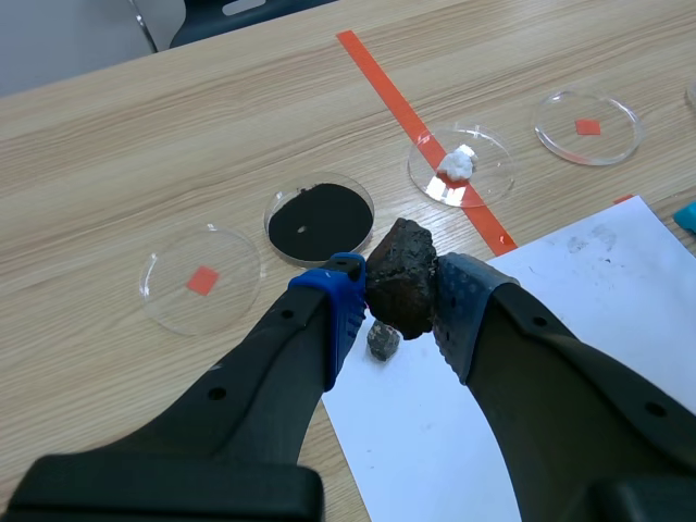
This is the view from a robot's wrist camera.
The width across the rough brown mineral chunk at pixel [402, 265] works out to 0.023 m.
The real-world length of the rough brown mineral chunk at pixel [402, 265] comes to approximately 0.040 m.
